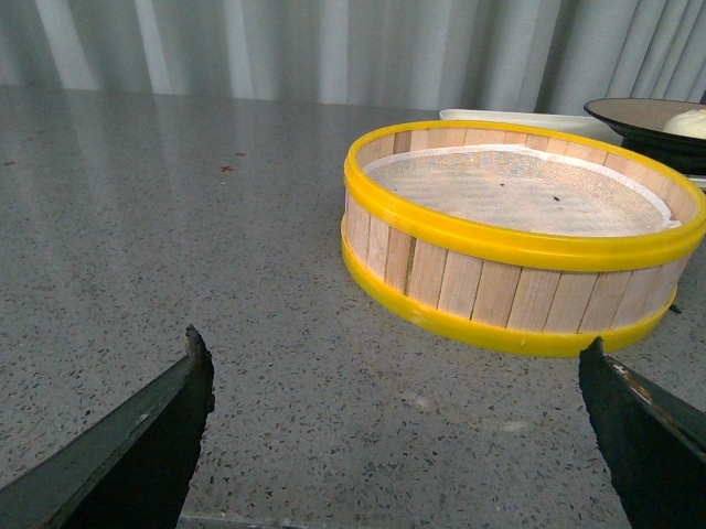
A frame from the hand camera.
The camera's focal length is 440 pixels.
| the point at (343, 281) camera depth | 276 millimeters |
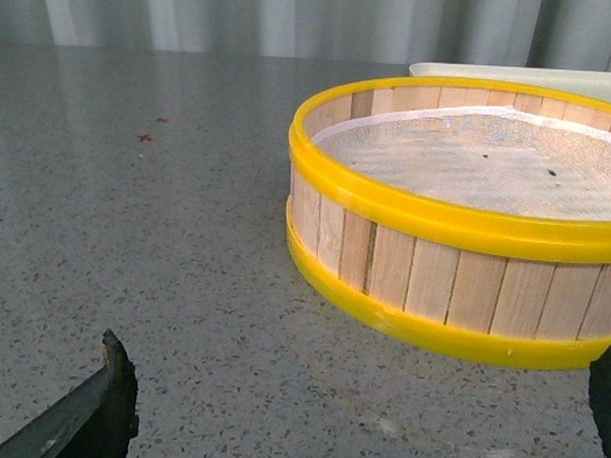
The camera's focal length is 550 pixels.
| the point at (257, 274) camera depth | 276 millimeters |
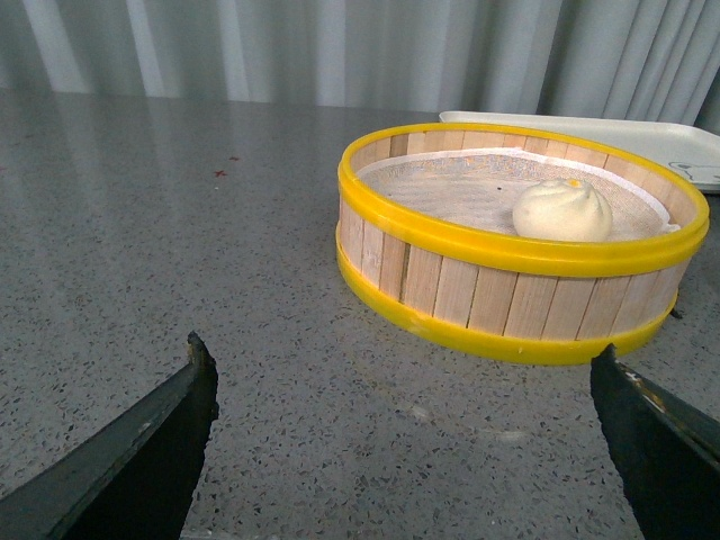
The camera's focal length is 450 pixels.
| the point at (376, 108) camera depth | 733 millimeters |
